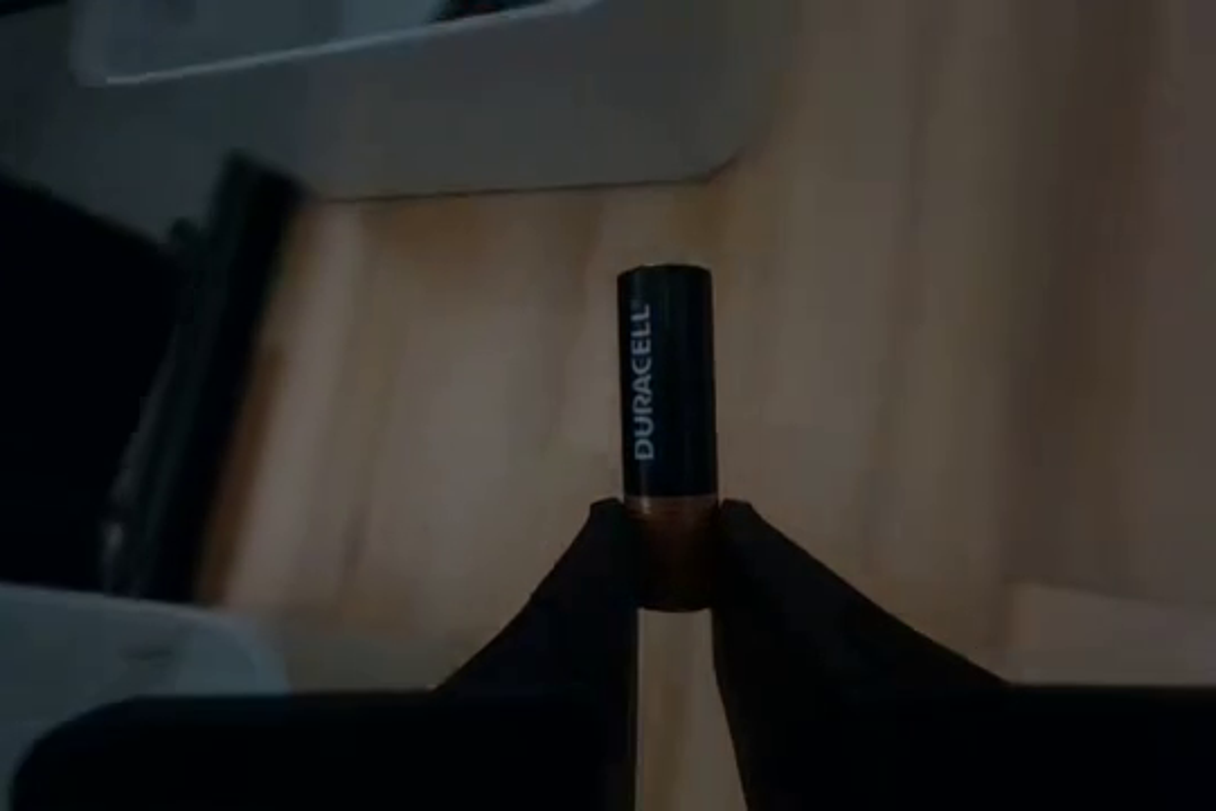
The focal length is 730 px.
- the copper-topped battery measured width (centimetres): 1.3
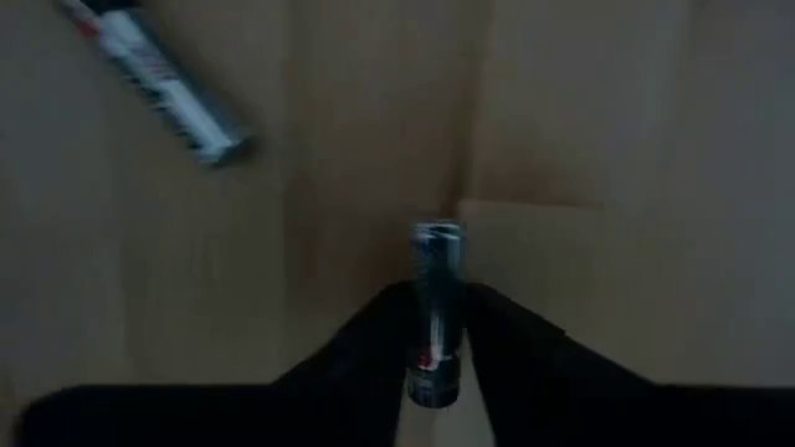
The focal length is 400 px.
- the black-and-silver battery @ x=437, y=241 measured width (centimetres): 1.0
